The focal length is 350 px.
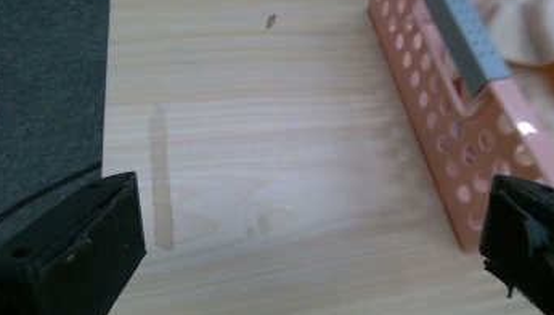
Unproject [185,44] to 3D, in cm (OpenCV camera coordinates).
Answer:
(-6.2, -7.6, 23.7)

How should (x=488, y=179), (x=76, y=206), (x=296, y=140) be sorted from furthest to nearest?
(x=296, y=140)
(x=488, y=179)
(x=76, y=206)

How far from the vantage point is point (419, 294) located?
0.179m

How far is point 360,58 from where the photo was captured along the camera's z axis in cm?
24.6

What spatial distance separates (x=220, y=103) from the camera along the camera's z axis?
219mm

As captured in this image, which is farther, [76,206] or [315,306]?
[315,306]

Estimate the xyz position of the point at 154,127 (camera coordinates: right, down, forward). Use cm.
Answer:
(-7.2, -1.8, 20.7)

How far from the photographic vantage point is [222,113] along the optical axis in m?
0.216

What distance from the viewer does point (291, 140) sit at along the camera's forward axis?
21.2 cm

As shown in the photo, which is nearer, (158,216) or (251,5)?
(158,216)

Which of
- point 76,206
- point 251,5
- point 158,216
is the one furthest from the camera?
point 251,5

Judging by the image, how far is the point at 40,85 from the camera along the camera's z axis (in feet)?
3.026

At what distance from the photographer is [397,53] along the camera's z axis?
230mm

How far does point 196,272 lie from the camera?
17.4cm

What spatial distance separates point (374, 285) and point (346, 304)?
19 mm

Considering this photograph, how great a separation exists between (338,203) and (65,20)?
113.6 cm

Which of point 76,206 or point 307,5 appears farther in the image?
point 307,5

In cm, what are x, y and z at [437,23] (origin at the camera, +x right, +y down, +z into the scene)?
(7.5, -6.3, 16.3)

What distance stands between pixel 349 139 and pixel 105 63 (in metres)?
0.953

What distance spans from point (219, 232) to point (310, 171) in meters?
0.063

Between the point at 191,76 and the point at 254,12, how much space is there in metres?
0.073

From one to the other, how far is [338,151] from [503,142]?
8.8 centimetres

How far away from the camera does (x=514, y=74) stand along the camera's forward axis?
0.624ft
